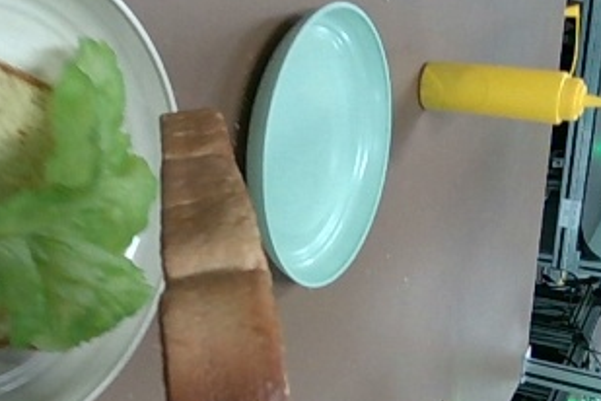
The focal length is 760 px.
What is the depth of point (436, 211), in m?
0.866
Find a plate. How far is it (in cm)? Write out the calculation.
Position in the image: (319, 125)
Opposite edges: (303, 284), (335, 4)
Apparent size = sqrt((335 - 303)^2 + (284 - 4)^2) = 282 px
Actual size ≈ 19.5 cm
Depth = focal length * actual size / apparent size = 760 * 19.5 / 282 = 52.6 cm
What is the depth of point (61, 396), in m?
0.345
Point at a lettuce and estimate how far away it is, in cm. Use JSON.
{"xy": [39, 257], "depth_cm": 28.8}
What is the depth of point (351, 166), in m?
0.601
